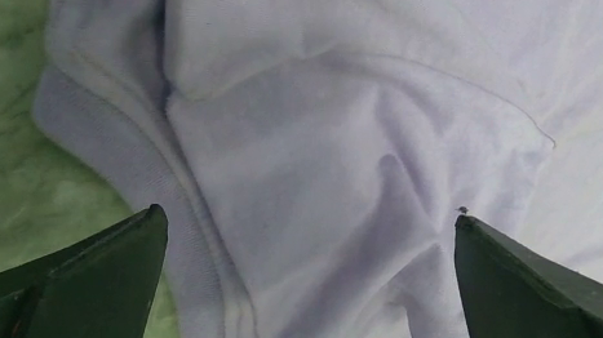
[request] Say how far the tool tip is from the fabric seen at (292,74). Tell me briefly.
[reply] Something like 6.2 cm.
